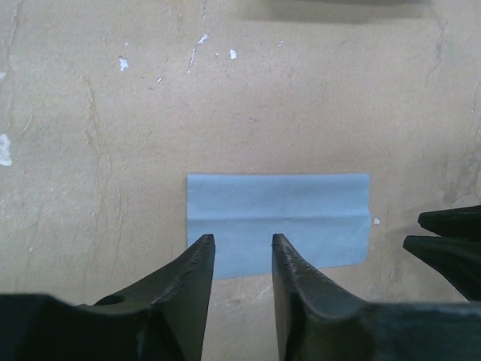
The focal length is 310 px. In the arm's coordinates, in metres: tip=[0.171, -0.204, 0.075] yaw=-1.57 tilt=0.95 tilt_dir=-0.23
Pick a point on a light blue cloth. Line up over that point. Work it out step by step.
Light blue cloth: pixel (321, 213)
Spot straight below the gripper: (217, 233)
Offset right in the picture ≈ 0.077 m
Offset up in the picture ≈ 0.013 m
Picture right, in the arm's axes = (cos(yaw), sin(yaw)) = (cos(-1.57), sin(-1.57)) = (0.001, -1.000)
Picture up, in the arm's axes = (-sin(yaw), cos(yaw)) = (1.000, 0.001)
Move = offset right × picture right + offset up × picture up = 0.077 × (0.001, -1.000) + 0.013 × (1.000, 0.001) = (0.013, -0.077) m
Goal = tip + move = (0.171, -0.204) + (0.013, -0.077) = (0.184, -0.281) m
Length of the move = √(0.013² + (-0.077)²) = 0.078 m
Lined up already (within 0.02 m)? 0.078 ≥ 0.02, so no
